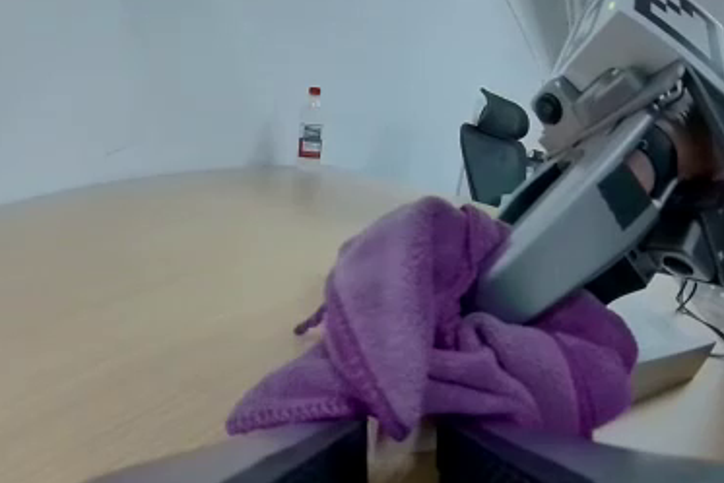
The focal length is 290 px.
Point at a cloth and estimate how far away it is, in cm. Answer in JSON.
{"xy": [400, 354], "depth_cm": 6.9}
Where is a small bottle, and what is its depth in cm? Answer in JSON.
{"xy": [309, 119], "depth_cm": 75.6}
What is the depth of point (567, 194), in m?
0.089
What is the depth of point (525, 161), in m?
1.336
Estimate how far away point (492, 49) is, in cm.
183.5
